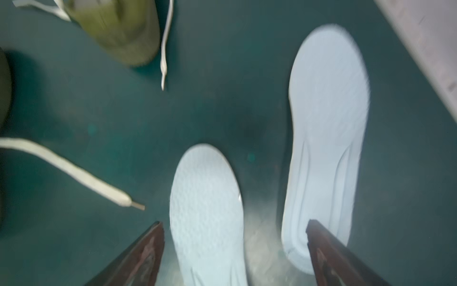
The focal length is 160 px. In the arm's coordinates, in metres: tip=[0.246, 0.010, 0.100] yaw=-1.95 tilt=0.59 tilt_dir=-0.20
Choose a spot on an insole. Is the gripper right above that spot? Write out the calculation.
Insole: at (329, 88)
Spot straight below the gripper: (244, 198)
Offset right in the picture ≈ 0.097 m
Offset up in the picture ≈ 0.117 m
Picture right, in the arm's axes = (cos(yaw), sin(yaw)) = (cos(-1.95), sin(-1.95)) = (-0.370, -0.929)
Picture up, in the arm's axes = (-sin(yaw), cos(yaw)) = (0.929, -0.370)
Move = offset right · picture right + offset up · picture up = 0.097 · (-0.370, -0.929) + 0.117 · (0.929, -0.370) = (0.073, -0.133) m
New position = tip + move = (0.246, 0.010) + (0.073, -0.133) = (0.319, -0.123) m
Distance to move = √(0.073² + (-0.133)²) = 0.152 m
Lined up (within 0.02 m)? 0.152 ≥ 0.02, so no
